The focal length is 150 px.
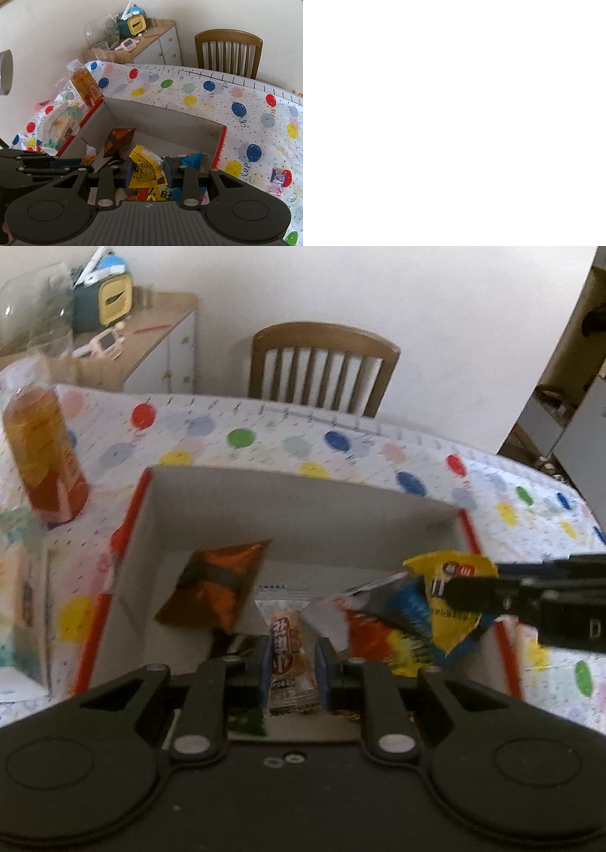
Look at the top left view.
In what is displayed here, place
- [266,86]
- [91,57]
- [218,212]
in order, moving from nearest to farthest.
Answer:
[218,212] → [266,86] → [91,57]

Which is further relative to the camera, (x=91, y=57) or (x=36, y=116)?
(x=91, y=57)

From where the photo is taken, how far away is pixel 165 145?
1.058ft

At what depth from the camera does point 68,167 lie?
149 millimetres

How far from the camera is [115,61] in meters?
0.645

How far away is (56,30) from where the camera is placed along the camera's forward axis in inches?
20.64

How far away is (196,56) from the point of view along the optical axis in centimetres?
104.0

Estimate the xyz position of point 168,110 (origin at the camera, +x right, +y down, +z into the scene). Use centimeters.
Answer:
(2.9, -2.1, 25.0)

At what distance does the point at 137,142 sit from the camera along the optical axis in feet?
1.138

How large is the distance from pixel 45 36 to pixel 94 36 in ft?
0.887

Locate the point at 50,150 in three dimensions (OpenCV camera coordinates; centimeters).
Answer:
(-26.6, 7.1, 31.5)

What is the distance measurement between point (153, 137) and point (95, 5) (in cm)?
90.5

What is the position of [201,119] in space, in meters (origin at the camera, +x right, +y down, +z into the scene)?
(0.078, -0.006, 0.221)

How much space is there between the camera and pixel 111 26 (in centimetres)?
71.6

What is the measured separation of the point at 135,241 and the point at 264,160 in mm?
322

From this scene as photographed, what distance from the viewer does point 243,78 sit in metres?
0.399

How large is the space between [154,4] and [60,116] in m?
1.016

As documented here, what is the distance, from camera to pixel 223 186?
0.210 feet

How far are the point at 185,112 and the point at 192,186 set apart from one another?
317mm

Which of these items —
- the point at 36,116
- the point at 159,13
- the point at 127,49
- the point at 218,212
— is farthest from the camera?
the point at 159,13

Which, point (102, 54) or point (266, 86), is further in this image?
point (102, 54)

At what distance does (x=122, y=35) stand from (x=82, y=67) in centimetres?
57.1

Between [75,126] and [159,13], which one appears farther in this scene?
[159,13]
